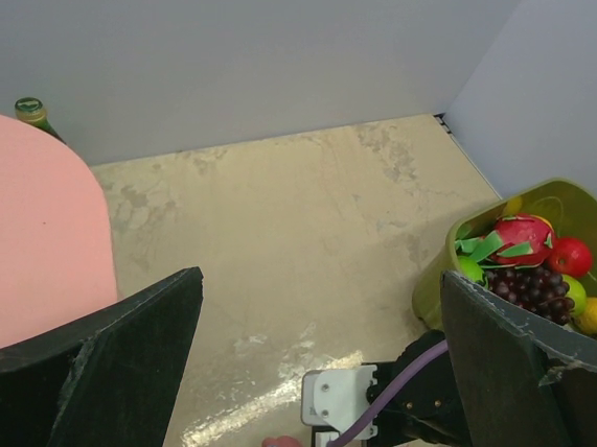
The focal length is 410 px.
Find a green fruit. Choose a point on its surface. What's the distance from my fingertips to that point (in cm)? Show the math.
Where the fingertips would meet: pixel (318, 275), depth: about 14.8 cm
Green fruit: pixel (577, 293), depth: about 68.7 cm
Forward = object depth - fingertip depth = 68.7 - 14.8 = 53.9 cm
Right of the fingertips: about 41.0 cm
Down from the fingertips: about 12.2 cm
Straight-line distance = sqrt(forward^2 + right^2 + down^2) = sqrt(53.9^2 + 41.0^2 + 12.2^2) = 68.8 cm
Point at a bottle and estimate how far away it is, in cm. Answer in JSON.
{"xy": [28, 108], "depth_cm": 44.7}
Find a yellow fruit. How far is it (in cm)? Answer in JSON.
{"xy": [596, 319], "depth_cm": 69.2}
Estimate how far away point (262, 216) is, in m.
0.686
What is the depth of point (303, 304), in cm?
61.6
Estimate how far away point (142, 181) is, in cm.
65.1
